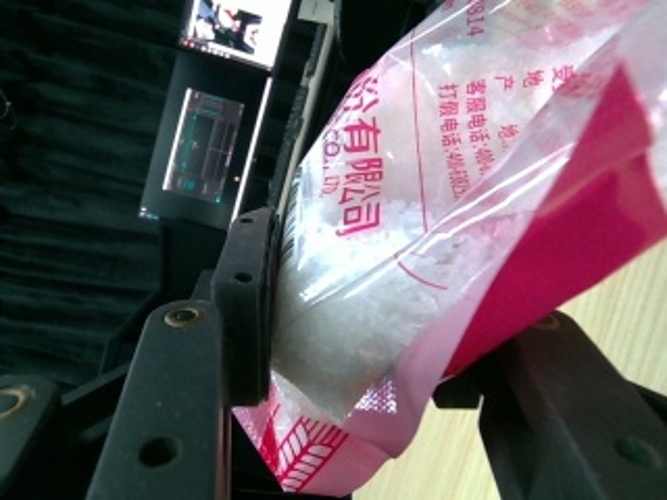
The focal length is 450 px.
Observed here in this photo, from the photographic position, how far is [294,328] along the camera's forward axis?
0.082 m

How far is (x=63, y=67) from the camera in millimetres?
1948

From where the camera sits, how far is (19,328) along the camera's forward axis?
211.1cm

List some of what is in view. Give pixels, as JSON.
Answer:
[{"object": "bag", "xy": [447, 209]}]

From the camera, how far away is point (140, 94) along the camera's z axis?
2.000 metres

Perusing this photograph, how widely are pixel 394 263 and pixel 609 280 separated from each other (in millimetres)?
242

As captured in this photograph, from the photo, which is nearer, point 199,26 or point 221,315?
point 221,315

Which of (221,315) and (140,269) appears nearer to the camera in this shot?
(221,315)

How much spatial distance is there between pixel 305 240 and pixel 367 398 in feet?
0.104

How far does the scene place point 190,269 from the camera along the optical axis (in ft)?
6.069

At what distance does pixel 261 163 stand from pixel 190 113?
0.323 m

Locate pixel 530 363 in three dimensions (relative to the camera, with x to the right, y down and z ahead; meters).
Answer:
(0.029, 0.017, 0.068)

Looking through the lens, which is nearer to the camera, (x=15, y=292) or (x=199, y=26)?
(x=199, y=26)

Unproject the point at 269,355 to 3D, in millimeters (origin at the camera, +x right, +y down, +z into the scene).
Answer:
(-12, 20, 83)

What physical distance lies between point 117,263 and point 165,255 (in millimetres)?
432

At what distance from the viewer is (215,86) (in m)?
1.676

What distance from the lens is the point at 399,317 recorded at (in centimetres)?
7.5

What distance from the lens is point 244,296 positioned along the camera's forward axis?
0.080 m
